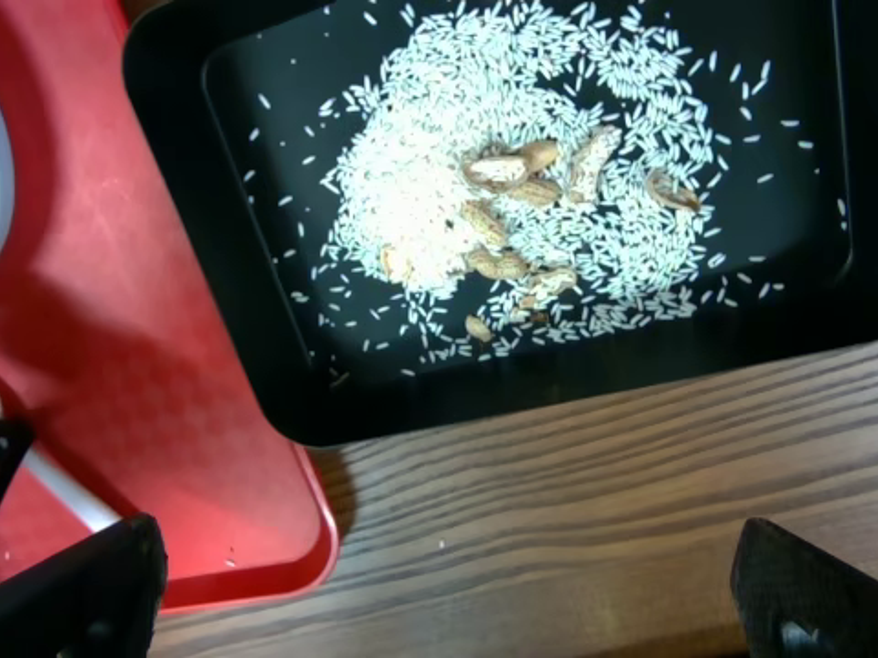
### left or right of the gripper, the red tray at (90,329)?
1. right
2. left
2. left

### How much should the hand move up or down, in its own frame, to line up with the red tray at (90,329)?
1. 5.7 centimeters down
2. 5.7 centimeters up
1. 5.7 centimeters down

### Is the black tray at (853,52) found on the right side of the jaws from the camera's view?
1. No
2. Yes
2. Yes

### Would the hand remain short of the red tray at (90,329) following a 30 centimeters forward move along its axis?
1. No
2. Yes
1. No

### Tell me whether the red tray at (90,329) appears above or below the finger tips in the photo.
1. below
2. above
2. above

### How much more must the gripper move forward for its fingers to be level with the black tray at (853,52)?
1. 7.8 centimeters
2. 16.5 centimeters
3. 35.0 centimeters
2. 16.5 centimeters

